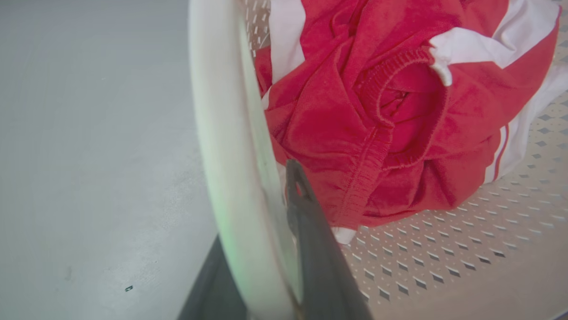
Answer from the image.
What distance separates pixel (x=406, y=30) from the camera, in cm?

18.2

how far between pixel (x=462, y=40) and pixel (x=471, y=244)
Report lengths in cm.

16.1

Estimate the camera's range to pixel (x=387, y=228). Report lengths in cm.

21.1

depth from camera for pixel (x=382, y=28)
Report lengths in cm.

17.8

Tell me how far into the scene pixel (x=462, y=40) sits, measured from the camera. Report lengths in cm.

17.3

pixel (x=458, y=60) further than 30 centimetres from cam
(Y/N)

N.

